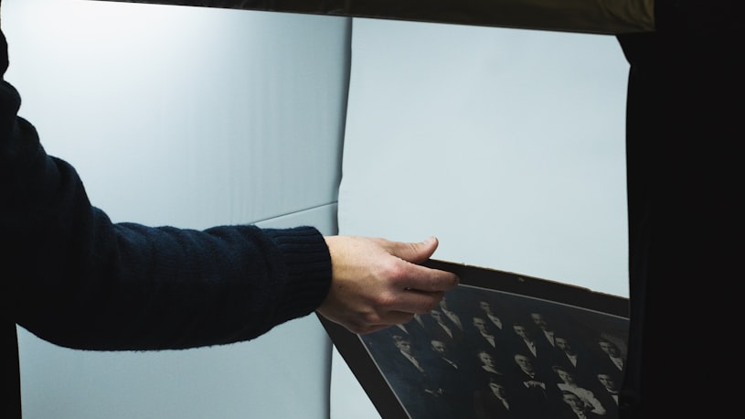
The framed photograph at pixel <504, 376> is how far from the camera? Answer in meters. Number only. 1.725
